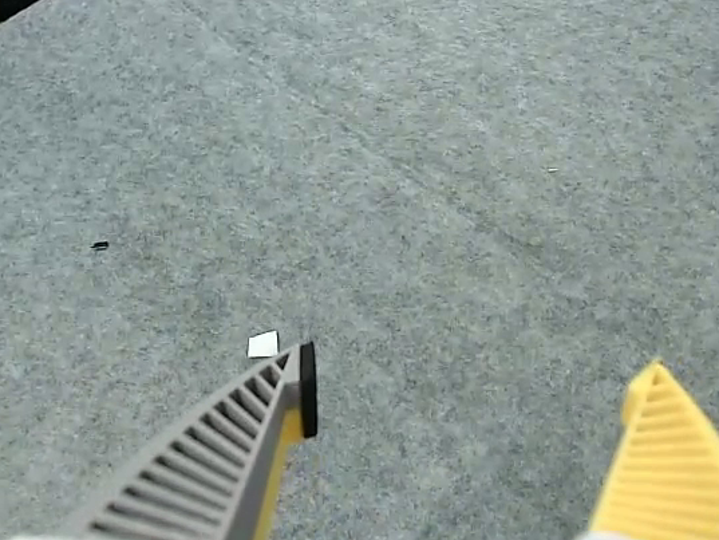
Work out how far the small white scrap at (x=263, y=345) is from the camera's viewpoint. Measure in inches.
about 11.7 inches
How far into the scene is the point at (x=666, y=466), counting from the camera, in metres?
about 0.101 metres
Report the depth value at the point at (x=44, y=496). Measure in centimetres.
about 26.9 centimetres
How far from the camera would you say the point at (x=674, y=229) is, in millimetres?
about 324 millimetres
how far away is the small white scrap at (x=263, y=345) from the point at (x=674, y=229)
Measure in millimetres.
about 220 millimetres
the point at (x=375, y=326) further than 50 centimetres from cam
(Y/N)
N
